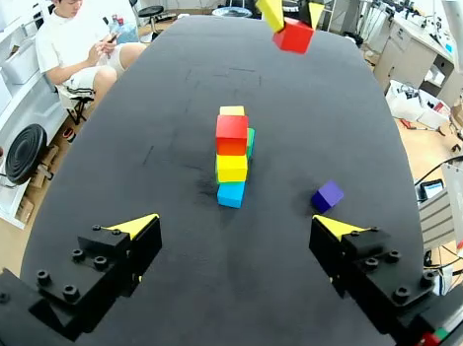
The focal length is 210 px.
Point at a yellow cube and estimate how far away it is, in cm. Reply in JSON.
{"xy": [230, 167], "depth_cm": 21.4}
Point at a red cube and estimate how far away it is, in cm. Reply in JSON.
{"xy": [230, 125], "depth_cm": 20.7}
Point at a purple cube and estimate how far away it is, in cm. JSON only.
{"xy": [327, 197], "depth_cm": 25.4}
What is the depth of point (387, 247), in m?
0.058
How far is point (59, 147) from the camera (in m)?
1.146
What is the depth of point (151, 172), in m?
0.302
